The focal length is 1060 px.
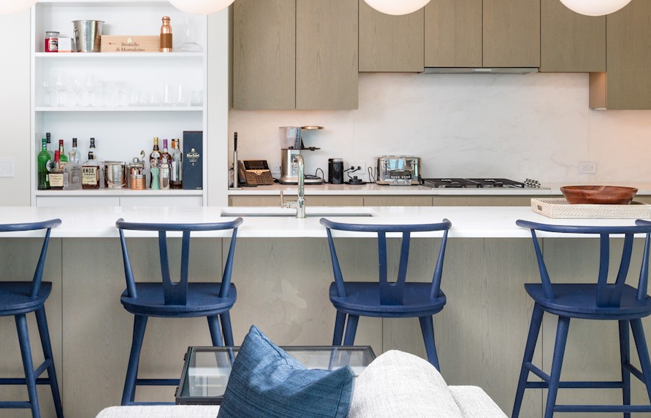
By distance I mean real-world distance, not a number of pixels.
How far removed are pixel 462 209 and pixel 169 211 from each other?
1.33 m

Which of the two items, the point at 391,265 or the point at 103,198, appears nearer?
the point at 391,265

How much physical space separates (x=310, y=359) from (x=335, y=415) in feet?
3.13

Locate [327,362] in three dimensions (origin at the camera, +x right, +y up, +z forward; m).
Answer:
(0.01, -0.42, 2.88)

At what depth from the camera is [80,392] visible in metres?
4.25

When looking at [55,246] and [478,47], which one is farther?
[478,47]

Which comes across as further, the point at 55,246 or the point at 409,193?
the point at 409,193

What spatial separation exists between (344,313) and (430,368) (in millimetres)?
1794

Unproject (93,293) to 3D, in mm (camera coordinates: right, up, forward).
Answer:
(-936, -340, 4229)

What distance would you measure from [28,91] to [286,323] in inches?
105

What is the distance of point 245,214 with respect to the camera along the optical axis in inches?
178

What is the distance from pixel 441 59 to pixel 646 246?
2924 millimetres

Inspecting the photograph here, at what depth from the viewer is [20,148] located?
20.2ft

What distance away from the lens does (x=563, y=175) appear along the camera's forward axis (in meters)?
7.03

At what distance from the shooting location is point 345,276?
14.2 feet

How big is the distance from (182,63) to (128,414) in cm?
427

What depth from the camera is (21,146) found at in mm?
6155

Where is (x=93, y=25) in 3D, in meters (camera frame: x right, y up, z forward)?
(-1.36, 1.07, 6.25)

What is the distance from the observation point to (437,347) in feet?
14.3

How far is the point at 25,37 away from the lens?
20.2 ft

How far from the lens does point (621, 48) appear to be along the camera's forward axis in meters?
6.74
